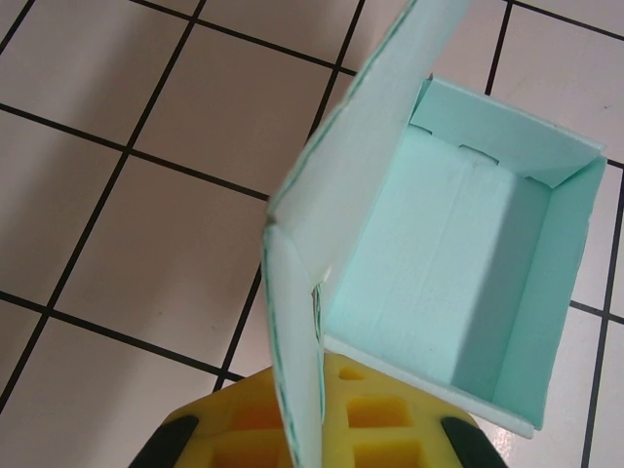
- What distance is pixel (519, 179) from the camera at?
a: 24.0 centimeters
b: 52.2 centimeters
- a
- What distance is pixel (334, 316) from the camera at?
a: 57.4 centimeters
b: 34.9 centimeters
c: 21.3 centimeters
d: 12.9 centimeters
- c
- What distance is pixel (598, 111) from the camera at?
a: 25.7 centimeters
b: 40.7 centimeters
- a
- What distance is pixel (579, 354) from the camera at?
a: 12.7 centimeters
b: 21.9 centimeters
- b
